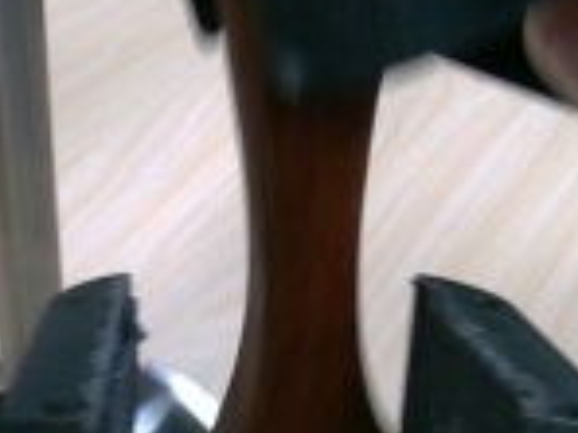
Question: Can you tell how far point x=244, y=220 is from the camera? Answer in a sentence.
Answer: Seen from the camera, point x=244, y=220 lies at a depth of 0.421 meters.

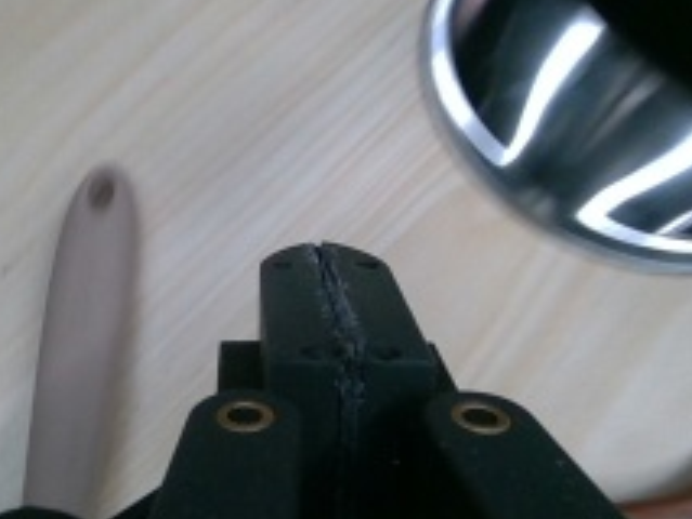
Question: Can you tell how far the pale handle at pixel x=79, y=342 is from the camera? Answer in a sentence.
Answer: Seen from the camera, the pale handle at pixel x=79, y=342 lies at a depth of 0.194 meters.

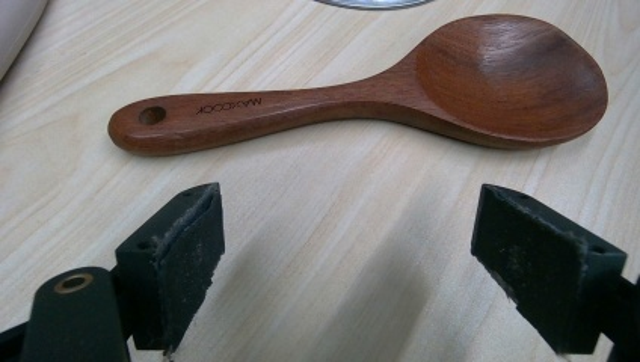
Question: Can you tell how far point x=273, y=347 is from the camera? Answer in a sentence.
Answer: Seen from the camera, point x=273, y=347 lies at a depth of 0.104 meters.

